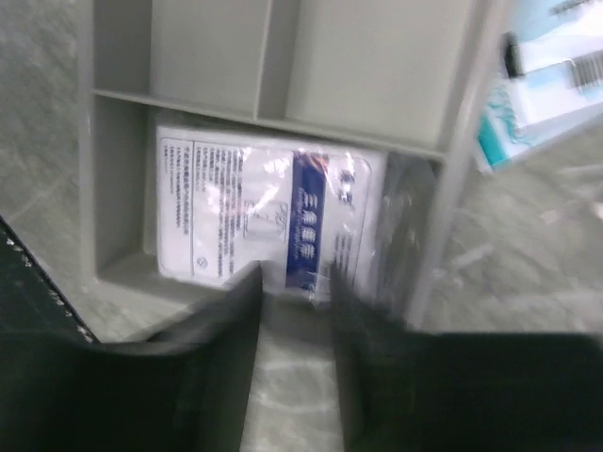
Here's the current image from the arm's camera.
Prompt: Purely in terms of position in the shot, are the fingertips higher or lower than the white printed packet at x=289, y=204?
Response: lower

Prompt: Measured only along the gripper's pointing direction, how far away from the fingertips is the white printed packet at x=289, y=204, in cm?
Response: 1.6 centimeters

